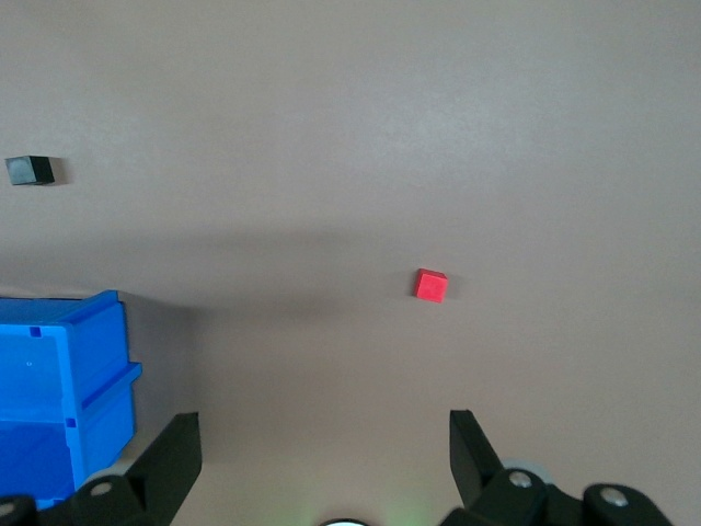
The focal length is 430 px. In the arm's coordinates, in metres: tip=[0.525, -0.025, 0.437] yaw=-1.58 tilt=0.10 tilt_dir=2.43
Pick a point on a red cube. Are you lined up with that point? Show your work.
Red cube: pixel (432, 284)
Going straight down, the gripper lands at: (363, 246)
Gap right in the image ≈ 0.092 m
Gap up in the image ≈ -0.048 m
Image right, in the arm's axes = (cos(yaw), sin(yaw)) = (cos(-1.58), sin(-1.58)) = (-0.009, -1.000)
Image up, in the arm's axes = (-sin(yaw), cos(yaw)) = (1.000, -0.009)
Move = gap right · image right + gap up · image up = 0.092 · (-0.009, -1.000) + (-0.048) · (1.000, -0.009) = (-0.049, -0.092) m
New position = tip + move = (0.525, -0.025) + (-0.049, -0.092) = (0.476, -0.117) m
Length of the move = √((-0.049)² + (-0.092)²) = 0.104 m
Lined up (within 0.02 m)? 0.104 ≥ 0.02, so no
